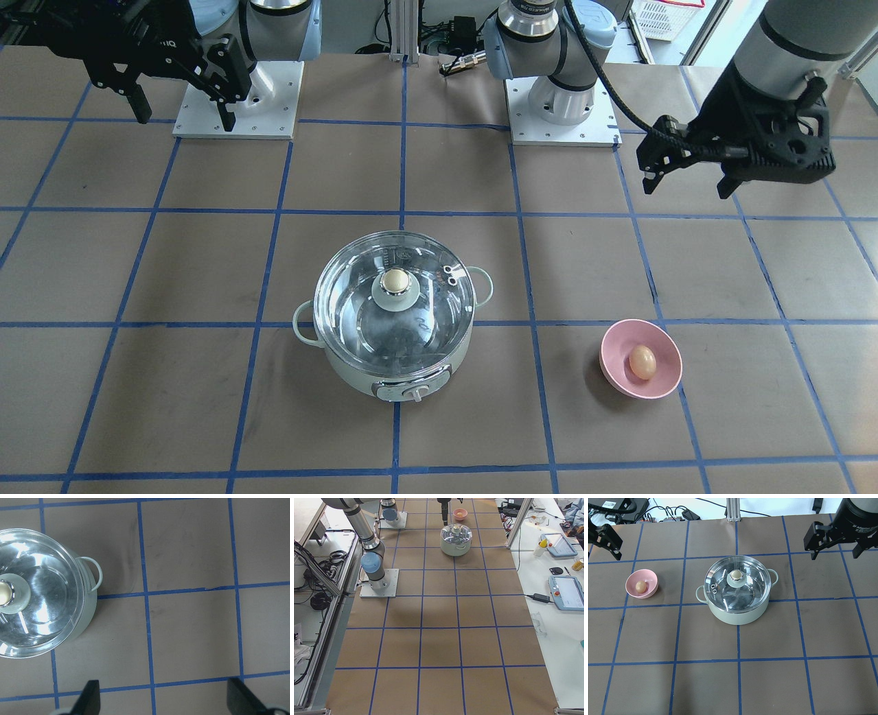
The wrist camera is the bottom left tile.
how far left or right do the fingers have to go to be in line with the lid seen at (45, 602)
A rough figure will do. 0.24m left
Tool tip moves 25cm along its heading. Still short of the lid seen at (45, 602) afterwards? yep
